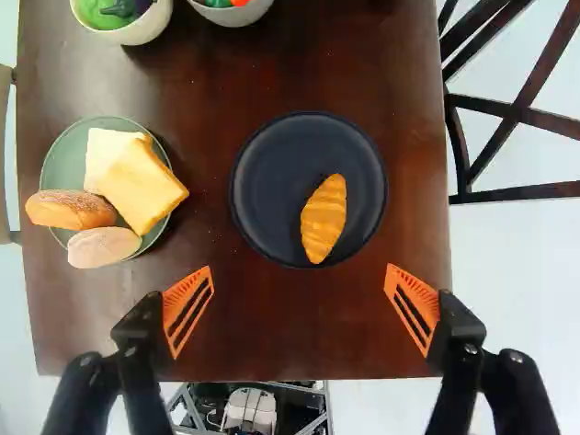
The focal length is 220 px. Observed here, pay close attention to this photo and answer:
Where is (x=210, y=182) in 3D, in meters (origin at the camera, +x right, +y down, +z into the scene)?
(-0.140, -0.061, 0.395)

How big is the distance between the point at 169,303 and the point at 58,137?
1.562 feet

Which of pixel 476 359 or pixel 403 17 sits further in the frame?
pixel 403 17

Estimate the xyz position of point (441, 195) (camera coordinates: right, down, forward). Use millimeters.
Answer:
(253, -37, 356)

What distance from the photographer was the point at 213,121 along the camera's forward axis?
15.55 inches

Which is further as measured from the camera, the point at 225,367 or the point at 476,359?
the point at 225,367

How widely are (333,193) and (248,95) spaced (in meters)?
0.228

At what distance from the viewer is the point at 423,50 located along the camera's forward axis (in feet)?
1.184

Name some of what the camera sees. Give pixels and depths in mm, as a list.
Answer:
- table (298, 337): 374 mm

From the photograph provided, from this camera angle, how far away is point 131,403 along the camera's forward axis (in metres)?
0.080

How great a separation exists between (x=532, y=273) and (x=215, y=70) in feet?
5.082

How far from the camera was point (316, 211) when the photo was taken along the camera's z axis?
1.090 ft

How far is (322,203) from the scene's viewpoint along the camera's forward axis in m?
0.333

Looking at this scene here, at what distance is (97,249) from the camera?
0.346 metres

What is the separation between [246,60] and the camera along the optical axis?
0.390 meters

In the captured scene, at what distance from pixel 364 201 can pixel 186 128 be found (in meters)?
0.336

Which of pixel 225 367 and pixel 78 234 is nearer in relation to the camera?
pixel 78 234

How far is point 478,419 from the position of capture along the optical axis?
1.017 metres
